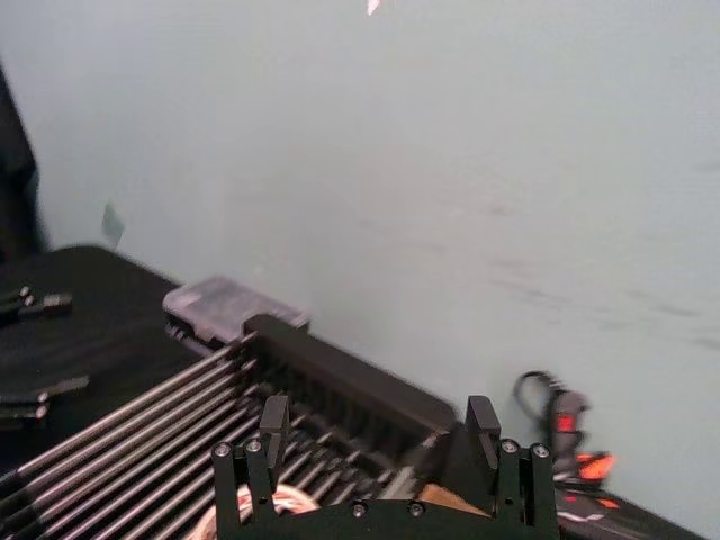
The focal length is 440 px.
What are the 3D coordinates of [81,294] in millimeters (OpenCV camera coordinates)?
(-399, 25, 623)

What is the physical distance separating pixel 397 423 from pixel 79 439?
0.738 feet

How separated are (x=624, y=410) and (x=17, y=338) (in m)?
0.64

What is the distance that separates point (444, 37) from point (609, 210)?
0.17 meters

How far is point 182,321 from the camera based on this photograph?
0.51m

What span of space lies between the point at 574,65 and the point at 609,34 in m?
0.02

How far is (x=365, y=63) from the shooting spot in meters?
0.37

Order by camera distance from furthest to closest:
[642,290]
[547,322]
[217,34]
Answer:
1. [217,34]
2. [547,322]
3. [642,290]

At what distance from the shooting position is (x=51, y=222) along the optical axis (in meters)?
0.91

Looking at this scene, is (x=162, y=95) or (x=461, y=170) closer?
(x=461, y=170)

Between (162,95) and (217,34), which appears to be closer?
(217,34)

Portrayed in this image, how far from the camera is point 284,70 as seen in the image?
0.43 meters

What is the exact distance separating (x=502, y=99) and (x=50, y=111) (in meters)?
0.78

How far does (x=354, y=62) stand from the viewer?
1.242 ft

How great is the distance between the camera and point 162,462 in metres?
0.37

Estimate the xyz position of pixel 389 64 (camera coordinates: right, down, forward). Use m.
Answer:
(0.022, -0.173, 0.360)

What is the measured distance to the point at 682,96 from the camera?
257mm

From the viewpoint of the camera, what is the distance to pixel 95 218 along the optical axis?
2.553 ft

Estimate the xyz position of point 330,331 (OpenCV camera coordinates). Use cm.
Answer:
(-3.8, 6.3, 51.1)

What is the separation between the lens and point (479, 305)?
382 mm

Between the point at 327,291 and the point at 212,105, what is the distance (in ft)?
0.83

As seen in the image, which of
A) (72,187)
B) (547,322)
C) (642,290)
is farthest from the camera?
(72,187)
